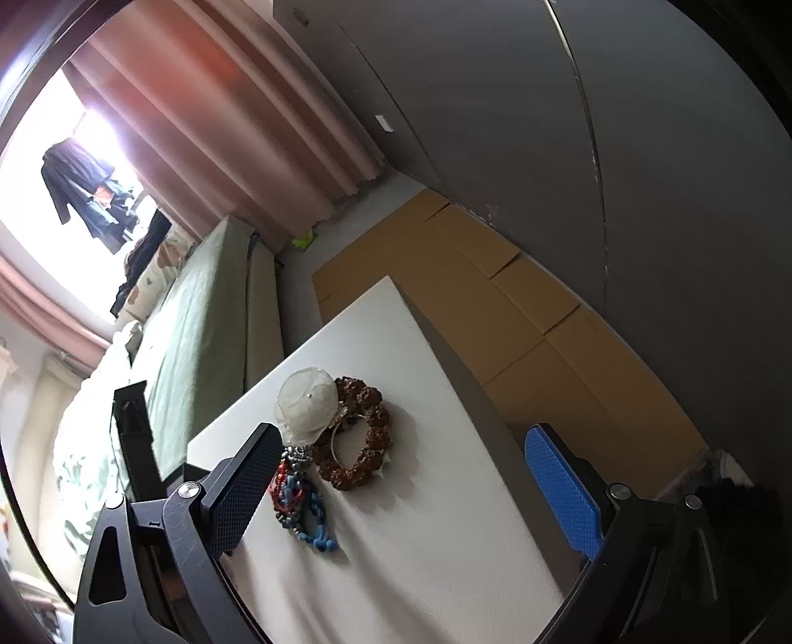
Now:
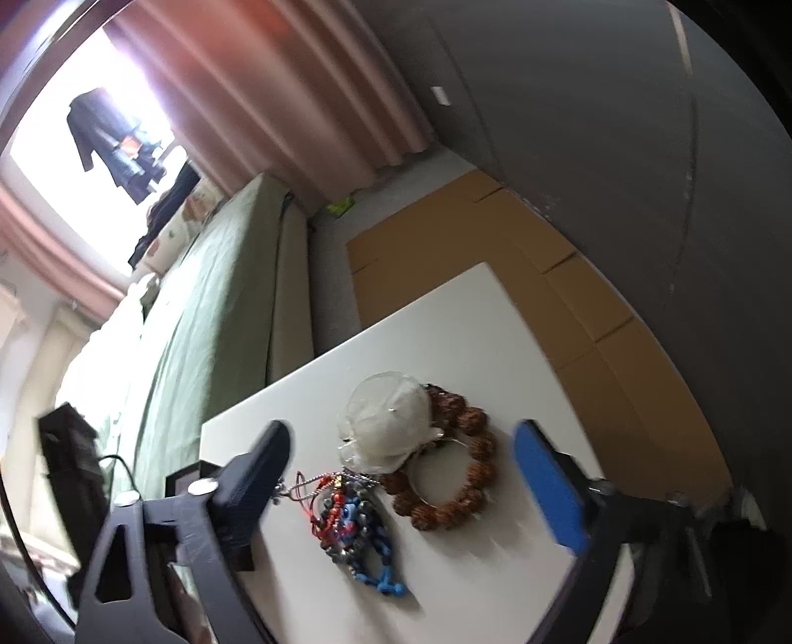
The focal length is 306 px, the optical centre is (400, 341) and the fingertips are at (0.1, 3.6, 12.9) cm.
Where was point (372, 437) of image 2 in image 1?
[297, 419]
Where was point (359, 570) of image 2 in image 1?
[301, 530]
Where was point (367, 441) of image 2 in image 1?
[294, 422]
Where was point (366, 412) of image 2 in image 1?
[292, 400]
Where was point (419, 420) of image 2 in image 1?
[329, 401]
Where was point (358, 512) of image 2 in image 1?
[295, 480]
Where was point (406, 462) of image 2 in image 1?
[326, 437]
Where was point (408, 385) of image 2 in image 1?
[320, 376]
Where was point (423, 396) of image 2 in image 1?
[331, 382]
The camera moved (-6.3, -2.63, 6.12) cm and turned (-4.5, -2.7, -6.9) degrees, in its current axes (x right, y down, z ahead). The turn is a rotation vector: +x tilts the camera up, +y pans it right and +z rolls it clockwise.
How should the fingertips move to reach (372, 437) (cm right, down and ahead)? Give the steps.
Same point in image 1: (297, 419)
Lens distortion: too large to triangulate
Estimated depth ~ 18.6 cm
Right of the camera ~ -1.8 cm
Down from the camera ~ 6.1 cm
Offset = (right, down, depth) - fingertips = (-1.8, 6.1, 18.6) - (0.1, 3.6, 12.9) = (-1.9, 2.5, 5.7) cm
Between the fingers? no
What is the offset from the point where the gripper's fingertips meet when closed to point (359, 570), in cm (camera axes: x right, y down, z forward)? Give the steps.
Same point in image 1: (301, 530)
Lens distortion: too large to triangulate
Estimated depth ~ 17.0 cm
Right of the camera ~ -2.9 cm
Down from the camera ~ 16.2 cm
Offset = (right, down, depth) - fingertips = (-2.9, 16.2, 17.0) - (0.1, 3.6, 12.9) = (-3.0, 12.6, 4.1) cm
Between the fingers? no
